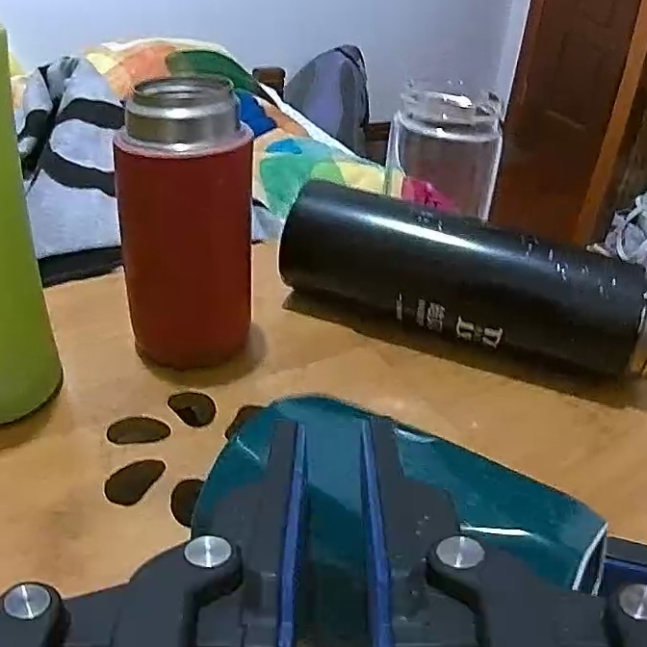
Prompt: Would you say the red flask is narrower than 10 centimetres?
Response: Yes.

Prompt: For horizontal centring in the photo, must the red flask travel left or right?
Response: Right.

